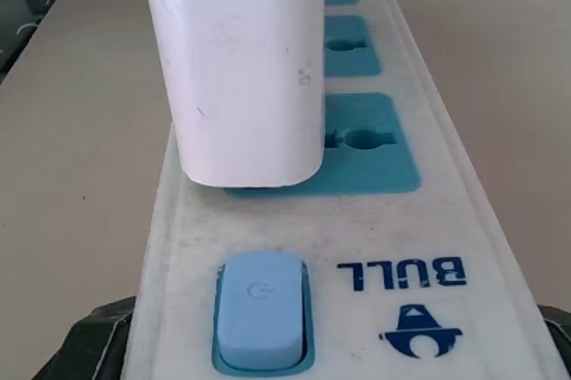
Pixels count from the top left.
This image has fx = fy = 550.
Looking at the picture, what's the actual width of the pale blue rocker switch at [260, 309]? Give it in cm.

1.1

Give me the depth of the charger at [232, 50]. Give it in cm.

6.9

